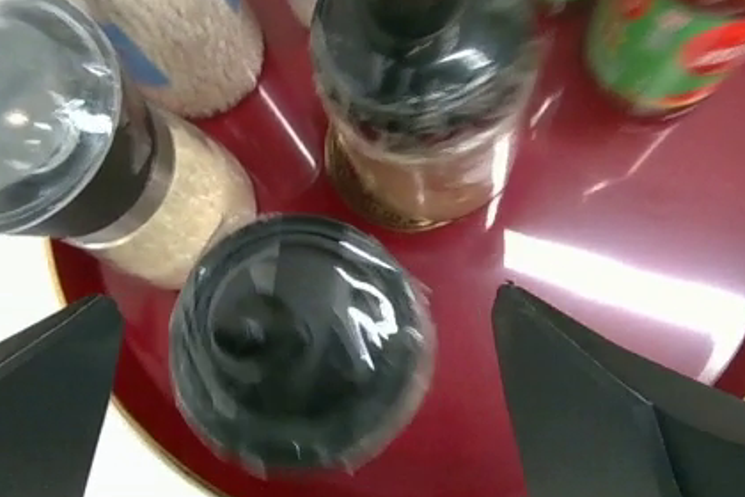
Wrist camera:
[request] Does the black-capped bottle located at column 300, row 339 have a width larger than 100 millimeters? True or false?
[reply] false
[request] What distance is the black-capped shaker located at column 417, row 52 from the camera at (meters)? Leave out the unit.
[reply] 0.168
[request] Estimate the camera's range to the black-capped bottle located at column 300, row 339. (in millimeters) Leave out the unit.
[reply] 160
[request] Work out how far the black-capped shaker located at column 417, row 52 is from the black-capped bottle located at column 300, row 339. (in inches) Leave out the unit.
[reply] 2.9
